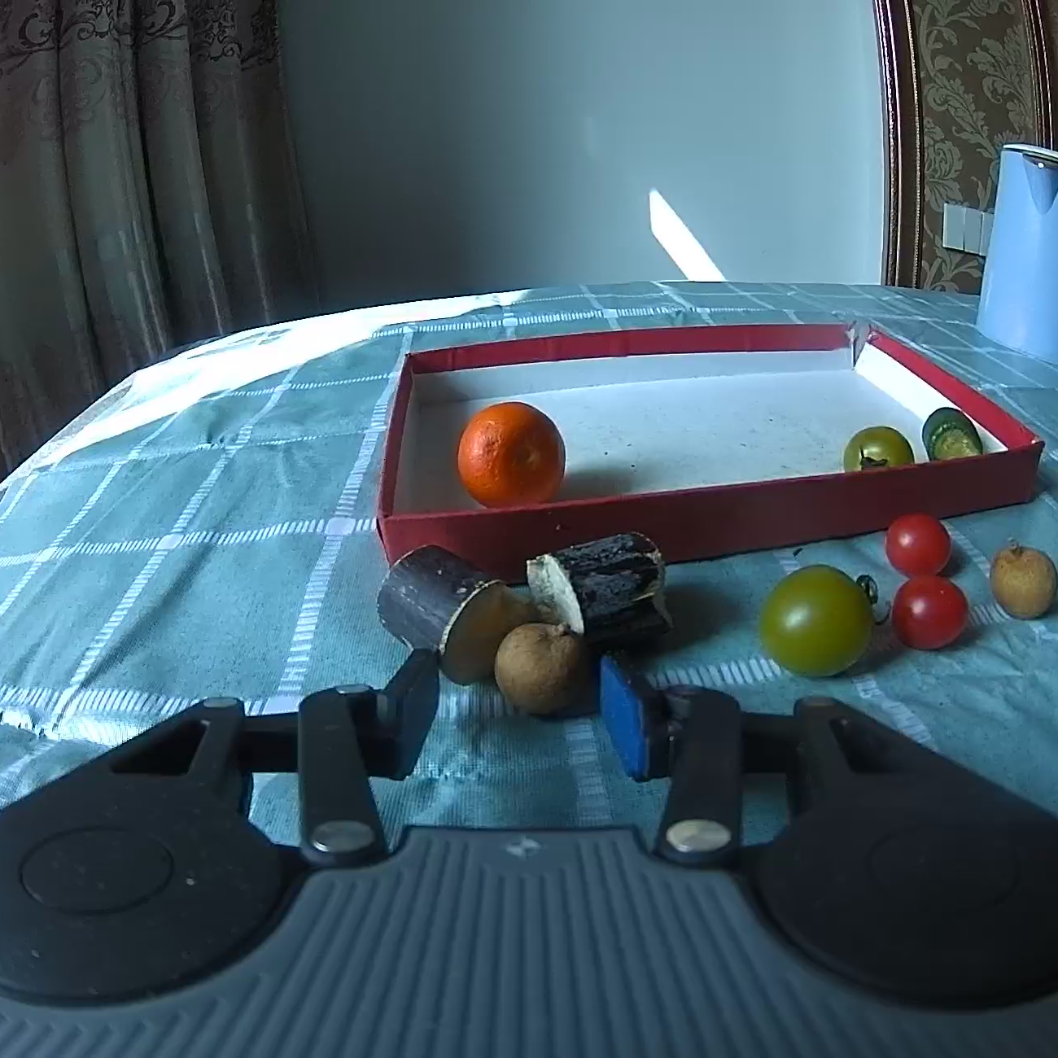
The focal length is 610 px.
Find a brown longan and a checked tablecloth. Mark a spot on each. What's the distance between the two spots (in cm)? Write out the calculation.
Brown longan: at (542, 667), depth ≈ 15.7 cm
Checked tablecloth: at (130, 521), depth ≈ 27.6 cm
Gap in the image plane ≈ 21.7 cm
Depth gap = 27.6 − 15.7 = 11.9 cm
Straight-line distance = √(gap in the image plane² + depth gap²) = √(21.7² + 11.9²) = 24.7 cm
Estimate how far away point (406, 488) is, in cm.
26.2
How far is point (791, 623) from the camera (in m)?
0.16
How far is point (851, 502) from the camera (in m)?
0.21
